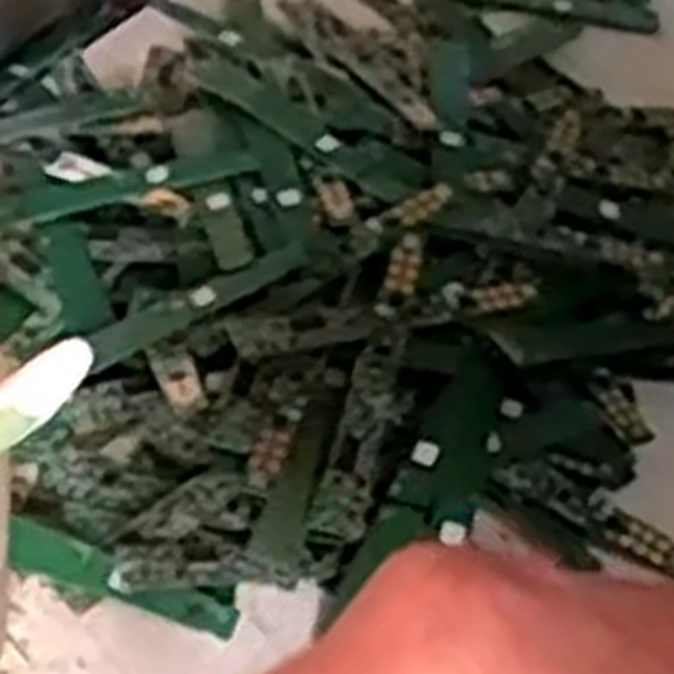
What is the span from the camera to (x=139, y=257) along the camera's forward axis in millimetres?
523

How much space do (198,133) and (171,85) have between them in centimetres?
6.2

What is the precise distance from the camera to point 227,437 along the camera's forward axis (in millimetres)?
462

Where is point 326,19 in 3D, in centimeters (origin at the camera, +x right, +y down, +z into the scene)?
(-0.5, -12.4, 63.9)

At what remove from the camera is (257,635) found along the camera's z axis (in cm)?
43.9

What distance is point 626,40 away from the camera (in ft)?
2.180

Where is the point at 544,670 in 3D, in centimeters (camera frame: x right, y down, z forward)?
(3.3, 5.3, 25.8)

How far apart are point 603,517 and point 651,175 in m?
0.145

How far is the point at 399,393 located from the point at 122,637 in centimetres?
11.4

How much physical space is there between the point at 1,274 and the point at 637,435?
205mm

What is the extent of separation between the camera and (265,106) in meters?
0.544

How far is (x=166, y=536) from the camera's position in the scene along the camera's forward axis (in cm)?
45.0

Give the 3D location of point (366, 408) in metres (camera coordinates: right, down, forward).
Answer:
(0.008, 0.021, 0.472)

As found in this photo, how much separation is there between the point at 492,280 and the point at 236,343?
0.295ft

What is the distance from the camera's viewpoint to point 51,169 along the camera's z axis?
55.0 cm

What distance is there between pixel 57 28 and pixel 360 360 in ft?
0.719

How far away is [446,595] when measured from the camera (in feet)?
0.857

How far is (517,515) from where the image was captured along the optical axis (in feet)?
1.572
